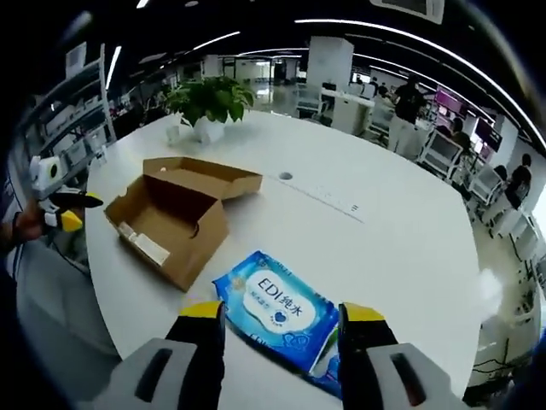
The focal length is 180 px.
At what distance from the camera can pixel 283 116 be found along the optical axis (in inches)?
40.30

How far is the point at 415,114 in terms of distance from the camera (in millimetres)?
1646

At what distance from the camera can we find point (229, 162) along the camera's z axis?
0.567 meters

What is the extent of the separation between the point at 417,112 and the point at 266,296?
9.204 feet

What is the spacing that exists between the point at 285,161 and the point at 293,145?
0.151 m

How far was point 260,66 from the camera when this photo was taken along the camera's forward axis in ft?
13.130

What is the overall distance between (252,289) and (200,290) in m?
0.106

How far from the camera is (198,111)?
1.713 ft

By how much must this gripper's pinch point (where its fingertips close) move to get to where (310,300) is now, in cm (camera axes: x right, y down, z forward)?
(3.0, 6.1, 11.1)

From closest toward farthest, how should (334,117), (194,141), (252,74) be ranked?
(194,141), (334,117), (252,74)

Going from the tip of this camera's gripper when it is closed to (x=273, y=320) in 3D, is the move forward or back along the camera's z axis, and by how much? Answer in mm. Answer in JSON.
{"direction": "forward", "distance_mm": 83}

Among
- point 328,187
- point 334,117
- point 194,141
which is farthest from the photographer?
point 334,117

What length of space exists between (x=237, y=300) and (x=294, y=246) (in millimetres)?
158

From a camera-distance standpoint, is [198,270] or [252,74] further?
[252,74]

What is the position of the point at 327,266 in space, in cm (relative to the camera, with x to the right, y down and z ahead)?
(8.5, 8.7, 31.9)

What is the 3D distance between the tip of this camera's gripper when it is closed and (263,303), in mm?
124

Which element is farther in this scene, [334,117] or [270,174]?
[334,117]

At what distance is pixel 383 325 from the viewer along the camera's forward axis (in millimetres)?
68

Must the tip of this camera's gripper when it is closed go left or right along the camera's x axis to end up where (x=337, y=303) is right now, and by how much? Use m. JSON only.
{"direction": "right", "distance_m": 0.082}

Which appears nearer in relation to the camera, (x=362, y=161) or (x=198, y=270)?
(x=198, y=270)

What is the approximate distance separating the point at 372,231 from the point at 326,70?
5451 millimetres

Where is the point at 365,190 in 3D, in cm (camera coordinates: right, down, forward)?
(25.3, -8.7, 49.6)

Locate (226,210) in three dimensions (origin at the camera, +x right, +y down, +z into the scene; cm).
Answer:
(-12.9, -2.0, 41.0)

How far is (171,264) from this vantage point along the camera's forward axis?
222 millimetres

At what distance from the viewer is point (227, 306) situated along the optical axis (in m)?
0.228

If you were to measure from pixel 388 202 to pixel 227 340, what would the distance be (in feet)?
1.713

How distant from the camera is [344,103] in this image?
240.5cm
